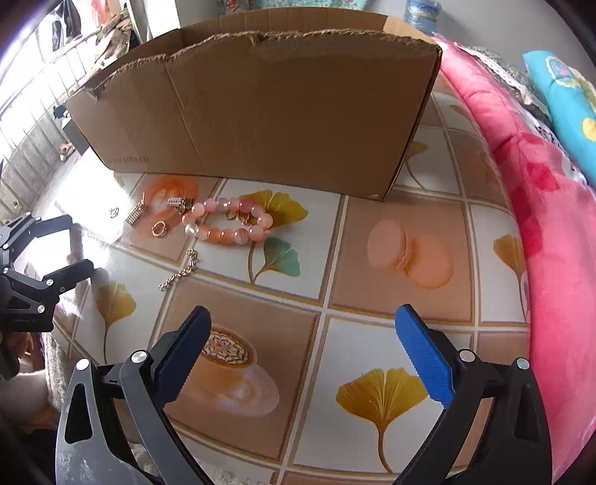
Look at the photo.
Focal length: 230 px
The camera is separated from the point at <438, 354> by 3in.
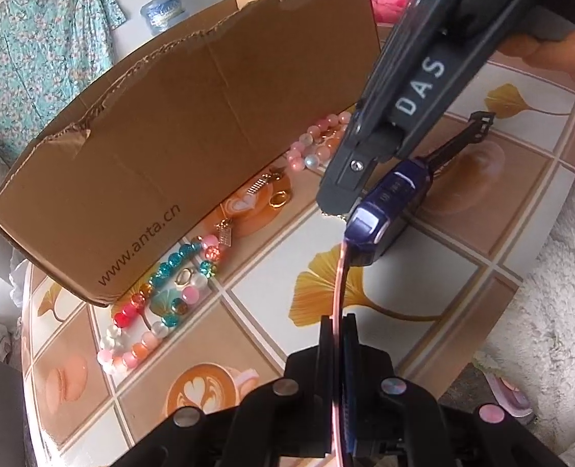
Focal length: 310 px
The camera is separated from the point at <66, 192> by 5in.
